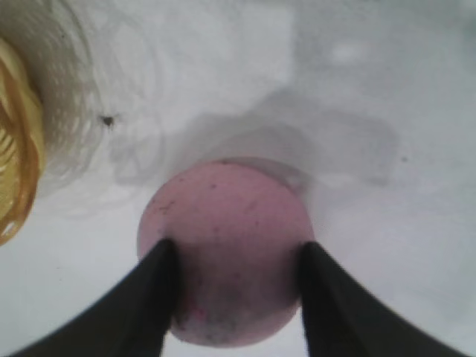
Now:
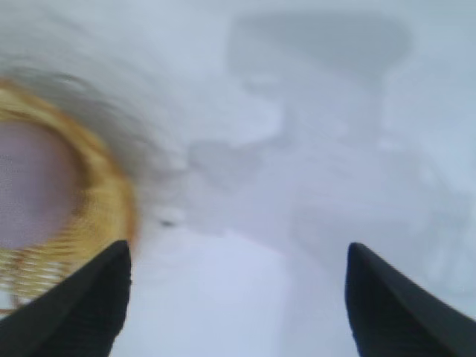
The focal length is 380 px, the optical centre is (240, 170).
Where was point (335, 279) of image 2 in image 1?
[334, 176]
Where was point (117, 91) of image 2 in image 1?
out of view
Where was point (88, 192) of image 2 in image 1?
out of view
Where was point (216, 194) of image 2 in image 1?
[154, 71]
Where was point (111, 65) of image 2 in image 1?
out of view
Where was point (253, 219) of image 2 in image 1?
[211, 102]
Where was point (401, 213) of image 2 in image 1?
[432, 63]
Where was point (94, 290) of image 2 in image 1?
on the gripper
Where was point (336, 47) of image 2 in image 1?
out of view
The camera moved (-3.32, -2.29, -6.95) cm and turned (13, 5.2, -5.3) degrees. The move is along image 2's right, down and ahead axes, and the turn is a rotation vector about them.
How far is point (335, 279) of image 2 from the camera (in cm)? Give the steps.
Match in image 1: (334, 176)
Lens distortion: small
Without the rotation = (334, 176) rotated by (-13, -5.2, 5.3) degrees = (295, 270)
Shift in x = 295 - 335 = -40 px
Pixels from centre = 295 - 240 = 55 px
Depth = (focal length × move right - pixels from centre × move ahead) / shift = (380 × (-3.32) - 55 × (-6.95)) / (-40) = (-1261.6 - (-382.25)) / (-40) = -879.35 / (-40) = 22.0 cm
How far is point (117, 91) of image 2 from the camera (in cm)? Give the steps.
Match in image 1: out of view, so can't triangulate
Depth by eye ≈ 23.0 cm
